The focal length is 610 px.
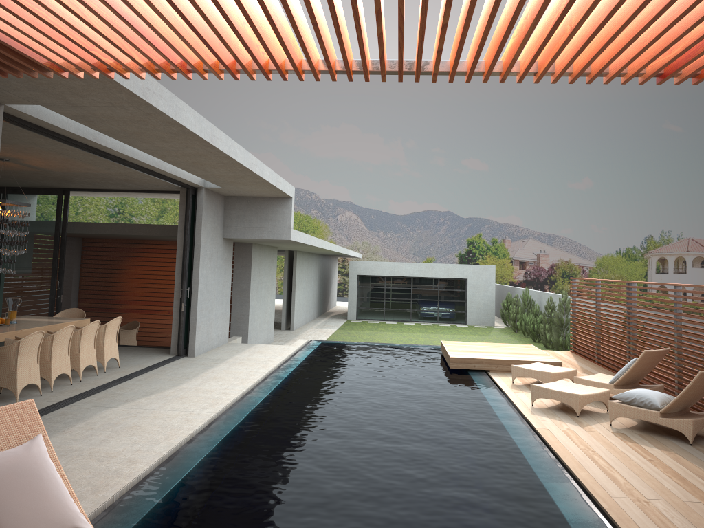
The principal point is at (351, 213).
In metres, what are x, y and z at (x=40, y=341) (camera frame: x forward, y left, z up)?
(7.89, 4.04, -1.67)

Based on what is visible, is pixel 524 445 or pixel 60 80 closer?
pixel 60 80

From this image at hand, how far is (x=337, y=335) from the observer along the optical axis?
857 inches

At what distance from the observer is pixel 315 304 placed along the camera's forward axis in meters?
28.3

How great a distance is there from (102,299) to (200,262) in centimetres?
765

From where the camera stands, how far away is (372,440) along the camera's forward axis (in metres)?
6.49

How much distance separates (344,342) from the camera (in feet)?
48.0

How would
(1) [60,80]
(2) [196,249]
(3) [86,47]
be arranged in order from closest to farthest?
(3) [86,47] < (1) [60,80] < (2) [196,249]

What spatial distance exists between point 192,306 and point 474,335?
14.5m

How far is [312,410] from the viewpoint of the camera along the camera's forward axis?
7696 mm

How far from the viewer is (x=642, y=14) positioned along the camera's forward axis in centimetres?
306

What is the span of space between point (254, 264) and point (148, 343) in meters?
3.53

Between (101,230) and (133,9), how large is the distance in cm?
1140

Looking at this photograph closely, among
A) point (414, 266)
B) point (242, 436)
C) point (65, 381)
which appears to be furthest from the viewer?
point (414, 266)

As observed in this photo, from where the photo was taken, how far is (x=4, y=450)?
2.74 metres

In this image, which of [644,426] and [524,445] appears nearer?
[524,445]

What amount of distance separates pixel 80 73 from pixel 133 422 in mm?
4271

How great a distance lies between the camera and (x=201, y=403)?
7.87 metres

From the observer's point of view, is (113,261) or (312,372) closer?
(312,372)

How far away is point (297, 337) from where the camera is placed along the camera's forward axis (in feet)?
67.3

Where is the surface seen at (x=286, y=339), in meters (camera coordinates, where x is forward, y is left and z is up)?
(19.61, 2.12, -4.10)

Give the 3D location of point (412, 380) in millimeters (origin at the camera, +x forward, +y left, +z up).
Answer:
(10009, -991, -2760)

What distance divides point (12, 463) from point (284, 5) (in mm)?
2375
